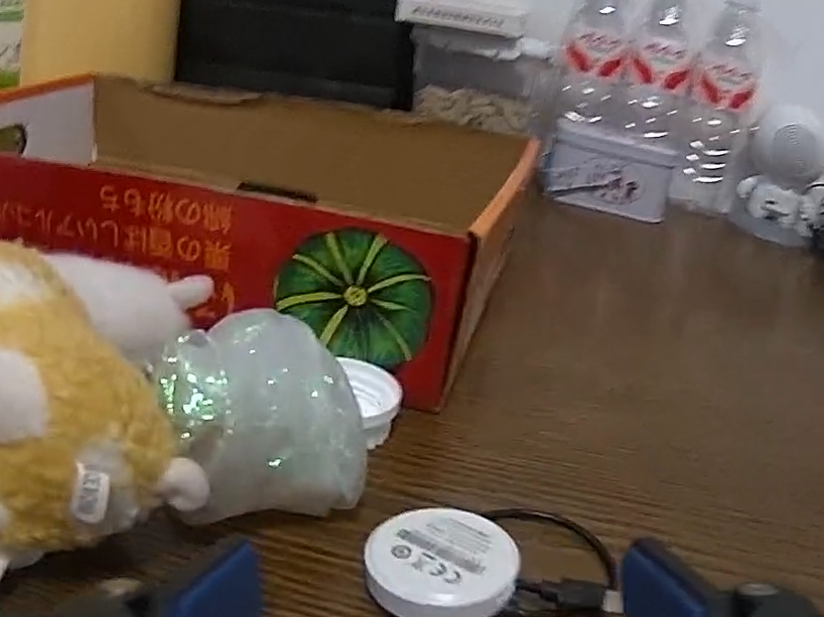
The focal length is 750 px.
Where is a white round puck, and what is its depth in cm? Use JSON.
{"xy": [433, 567], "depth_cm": 18.7}
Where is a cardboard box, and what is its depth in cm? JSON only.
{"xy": [372, 225], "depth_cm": 24.8}
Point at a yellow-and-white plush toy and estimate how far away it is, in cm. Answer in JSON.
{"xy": [14, 352], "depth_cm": 14.1}
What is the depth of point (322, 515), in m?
0.216
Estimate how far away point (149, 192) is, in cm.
25.8
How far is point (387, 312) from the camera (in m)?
0.261
